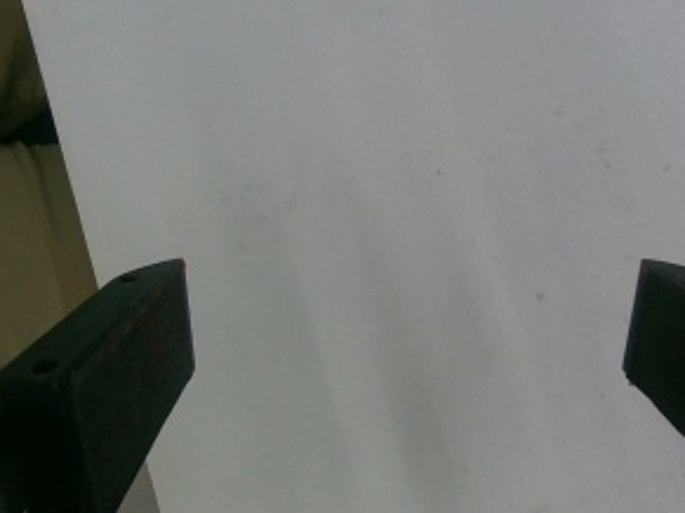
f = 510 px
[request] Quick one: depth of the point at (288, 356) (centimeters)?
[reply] approximately 19.5 cm
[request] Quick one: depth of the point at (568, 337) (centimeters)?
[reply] approximately 18.2 cm
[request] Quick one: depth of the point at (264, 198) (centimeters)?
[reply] approximately 19.6 cm
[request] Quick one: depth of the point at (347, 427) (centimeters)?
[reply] approximately 19.2 cm
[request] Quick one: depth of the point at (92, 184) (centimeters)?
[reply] approximately 20.5 cm
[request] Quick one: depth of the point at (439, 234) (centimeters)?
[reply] approximately 18.8 cm
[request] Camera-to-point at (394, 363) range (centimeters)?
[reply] approximately 19.0 cm
